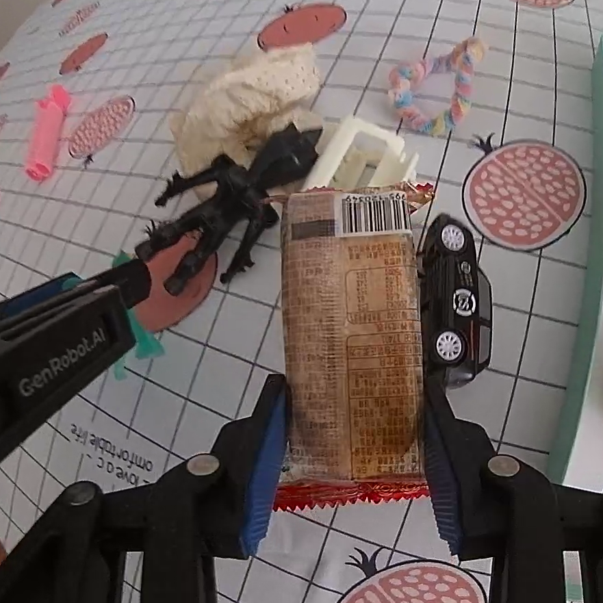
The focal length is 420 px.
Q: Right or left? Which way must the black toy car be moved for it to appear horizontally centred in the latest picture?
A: Left
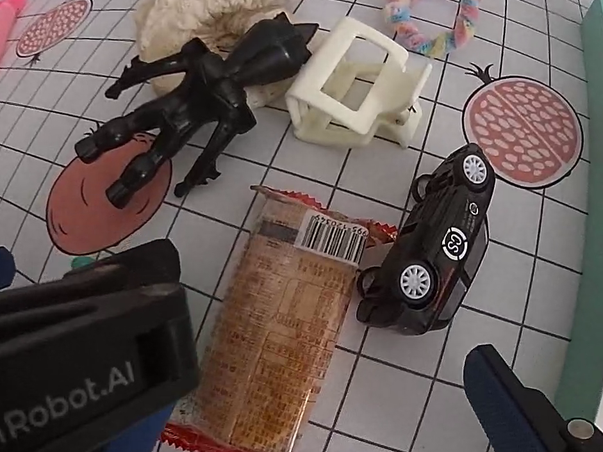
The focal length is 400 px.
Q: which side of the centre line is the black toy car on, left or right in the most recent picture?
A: Right
